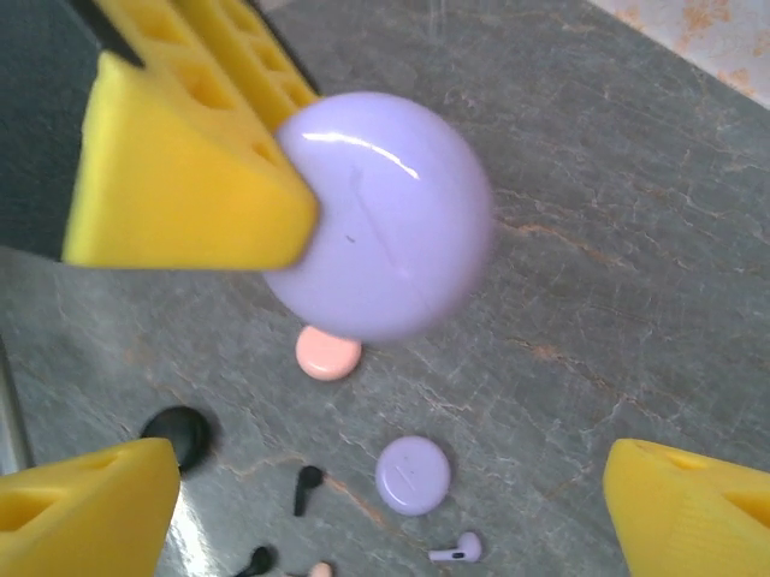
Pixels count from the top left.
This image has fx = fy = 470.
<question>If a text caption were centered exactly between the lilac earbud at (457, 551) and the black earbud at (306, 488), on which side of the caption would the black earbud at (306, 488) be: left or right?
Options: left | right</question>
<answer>left</answer>
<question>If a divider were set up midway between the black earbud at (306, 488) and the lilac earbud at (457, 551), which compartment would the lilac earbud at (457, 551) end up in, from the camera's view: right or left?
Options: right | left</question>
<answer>right</answer>
